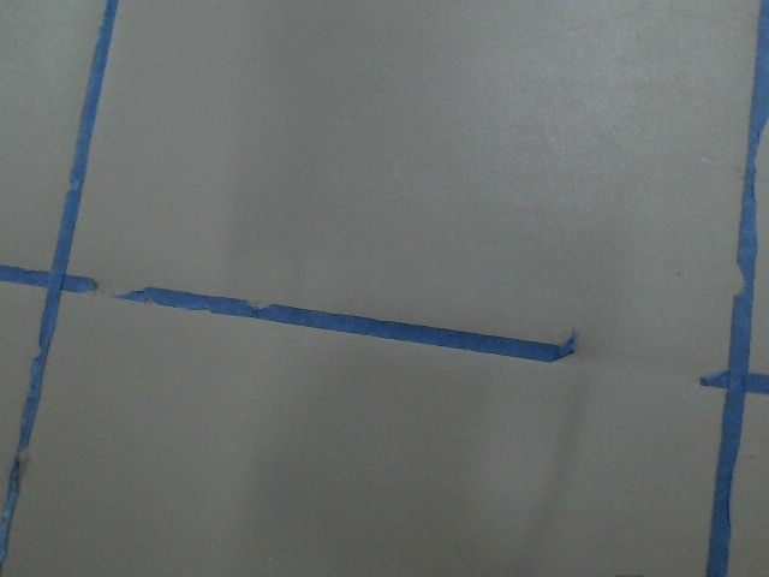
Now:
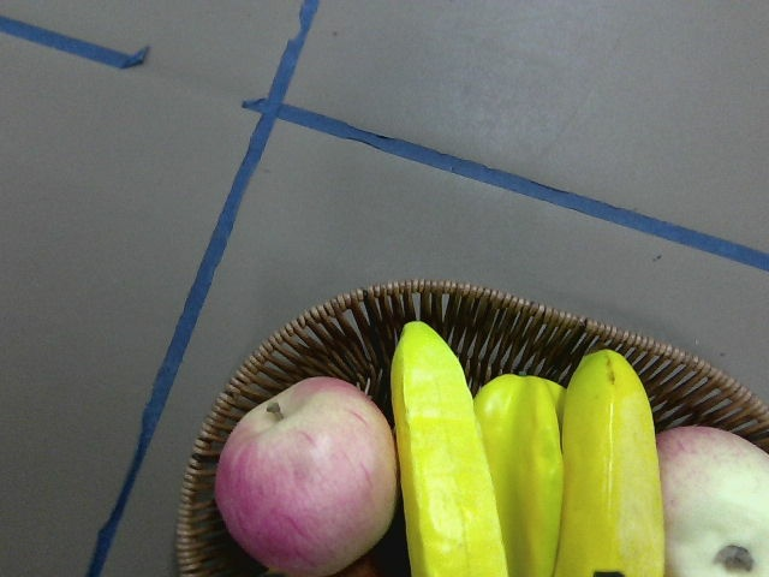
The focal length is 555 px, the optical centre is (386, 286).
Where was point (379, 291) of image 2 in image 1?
out of view
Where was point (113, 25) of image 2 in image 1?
[527, 314]
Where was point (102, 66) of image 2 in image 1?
[529, 364]
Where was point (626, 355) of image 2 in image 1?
out of view
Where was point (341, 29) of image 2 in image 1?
out of view
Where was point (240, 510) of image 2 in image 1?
out of view
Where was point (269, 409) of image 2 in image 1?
out of view
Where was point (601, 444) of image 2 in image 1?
out of view
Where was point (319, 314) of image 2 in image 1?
out of view
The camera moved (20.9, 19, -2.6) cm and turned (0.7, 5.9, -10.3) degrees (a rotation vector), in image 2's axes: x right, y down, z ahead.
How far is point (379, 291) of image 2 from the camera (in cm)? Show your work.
In image 1: out of view, so can't triangulate
Estimated depth ~ 27.1 cm
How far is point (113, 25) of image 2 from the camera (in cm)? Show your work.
In image 1: (527, 314)
Lens distortion: small
With the camera's turn undone = (527, 314) rotated by (-0.7, -5.9, 10.3) degrees = (460, 339)
Disparity in x = 460 - 113 = 347 px
Pixels from centre = 460 - 386 = 74 px
Depth = (focal length * move right - pixels from centre * move ahead) / disparity = (555 * 20.9 - 74 * (-2.6)) / 347 = (11599.5 - (-192.4)) / 347 = 11791.9 / 347 = 34.0 cm
